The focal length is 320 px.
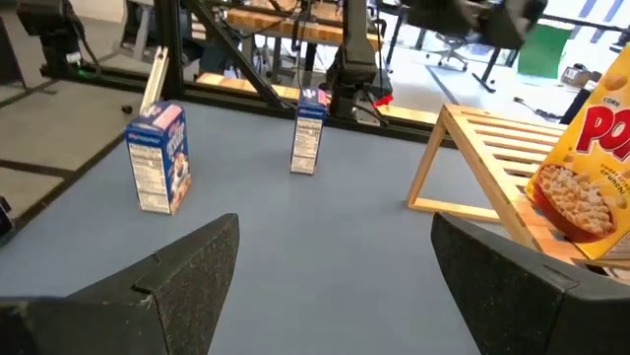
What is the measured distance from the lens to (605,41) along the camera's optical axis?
3.415 m

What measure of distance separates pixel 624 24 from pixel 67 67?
4.983m

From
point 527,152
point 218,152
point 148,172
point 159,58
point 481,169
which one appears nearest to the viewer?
point 481,169

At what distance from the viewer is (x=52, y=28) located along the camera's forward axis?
0.614m

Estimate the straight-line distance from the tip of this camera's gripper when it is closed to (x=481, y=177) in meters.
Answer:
0.239

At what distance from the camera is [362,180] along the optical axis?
54.5cm

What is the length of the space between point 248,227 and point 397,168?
31.1 centimetres

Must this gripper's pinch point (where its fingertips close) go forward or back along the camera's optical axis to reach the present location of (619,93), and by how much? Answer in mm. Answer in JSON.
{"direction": "forward", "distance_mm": 88}

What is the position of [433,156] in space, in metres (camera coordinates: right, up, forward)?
(0.170, 0.026, 0.447)

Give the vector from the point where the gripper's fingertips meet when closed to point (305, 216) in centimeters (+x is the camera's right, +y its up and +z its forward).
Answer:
(-2.0, -4.0, 34.3)

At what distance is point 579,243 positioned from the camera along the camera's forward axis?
217 millimetres

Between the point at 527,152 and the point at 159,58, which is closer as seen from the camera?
the point at 527,152

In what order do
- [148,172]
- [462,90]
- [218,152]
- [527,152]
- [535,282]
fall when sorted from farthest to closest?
[462,90] → [218,152] → [148,172] → [527,152] → [535,282]

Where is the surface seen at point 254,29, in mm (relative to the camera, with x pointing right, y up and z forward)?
(-281, 705, 1544)

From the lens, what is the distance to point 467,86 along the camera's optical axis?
3442 mm

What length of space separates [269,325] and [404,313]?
14.8 cm

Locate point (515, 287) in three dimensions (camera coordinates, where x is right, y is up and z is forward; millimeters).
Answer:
(44, -25, 69)

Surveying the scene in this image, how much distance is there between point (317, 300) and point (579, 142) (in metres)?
0.272

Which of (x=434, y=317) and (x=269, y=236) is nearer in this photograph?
(x=434, y=317)

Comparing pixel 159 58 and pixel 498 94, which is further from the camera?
pixel 498 94

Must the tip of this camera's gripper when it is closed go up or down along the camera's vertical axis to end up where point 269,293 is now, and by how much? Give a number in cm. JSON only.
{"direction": "down", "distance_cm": 11.0}

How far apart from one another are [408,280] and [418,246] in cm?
6.7

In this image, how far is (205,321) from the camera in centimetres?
8.1

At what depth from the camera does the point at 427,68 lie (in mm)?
3782

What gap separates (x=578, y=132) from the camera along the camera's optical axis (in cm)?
22.2

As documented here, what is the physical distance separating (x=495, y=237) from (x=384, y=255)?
34.5cm

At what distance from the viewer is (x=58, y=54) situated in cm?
64.6
